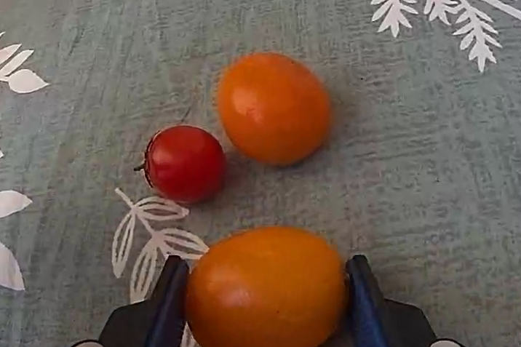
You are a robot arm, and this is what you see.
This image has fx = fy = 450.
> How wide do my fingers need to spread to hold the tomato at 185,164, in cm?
2.8cm
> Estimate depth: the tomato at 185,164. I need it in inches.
5.8in
